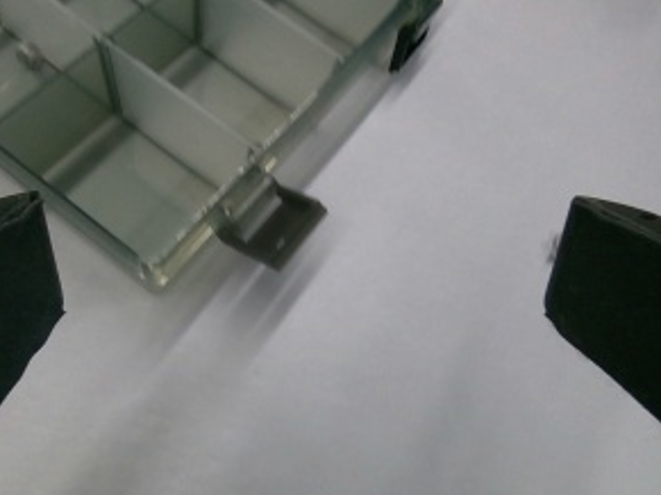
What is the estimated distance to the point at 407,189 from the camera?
209 millimetres

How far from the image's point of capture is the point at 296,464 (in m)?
0.16

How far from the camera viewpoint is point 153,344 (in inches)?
6.33

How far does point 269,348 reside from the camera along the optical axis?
170 mm

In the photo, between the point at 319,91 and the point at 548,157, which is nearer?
the point at 319,91

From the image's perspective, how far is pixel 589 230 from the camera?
0.272ft

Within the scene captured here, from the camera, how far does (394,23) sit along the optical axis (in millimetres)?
196

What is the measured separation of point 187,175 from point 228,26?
60 millimetres

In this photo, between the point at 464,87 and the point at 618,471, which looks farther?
the point at 464,87

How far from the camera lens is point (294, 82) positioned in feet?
0.63

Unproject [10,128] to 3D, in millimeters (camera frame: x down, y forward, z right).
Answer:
(-36, 138, -96)

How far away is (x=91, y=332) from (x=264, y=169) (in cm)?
7.9

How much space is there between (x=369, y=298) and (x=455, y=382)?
1.70 inches

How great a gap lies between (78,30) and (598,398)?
0.23 metres

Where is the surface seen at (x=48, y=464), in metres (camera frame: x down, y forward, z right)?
(0.066, 0.140, -0.086)

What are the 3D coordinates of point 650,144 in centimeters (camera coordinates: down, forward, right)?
(-5.0, 25.5, 15.3)

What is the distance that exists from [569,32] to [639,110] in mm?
53

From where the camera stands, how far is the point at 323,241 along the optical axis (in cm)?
19.0

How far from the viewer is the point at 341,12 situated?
21.9cm

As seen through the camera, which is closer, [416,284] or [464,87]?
[416,284]

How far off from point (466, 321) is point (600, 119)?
0.434 feet

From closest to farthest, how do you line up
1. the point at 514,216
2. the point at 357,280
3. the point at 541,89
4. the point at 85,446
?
the point at 85,446
the point at 357,280
the point at 514,216
the point at 541,89

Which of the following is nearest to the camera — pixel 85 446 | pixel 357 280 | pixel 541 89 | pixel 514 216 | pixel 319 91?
pixel 85 446
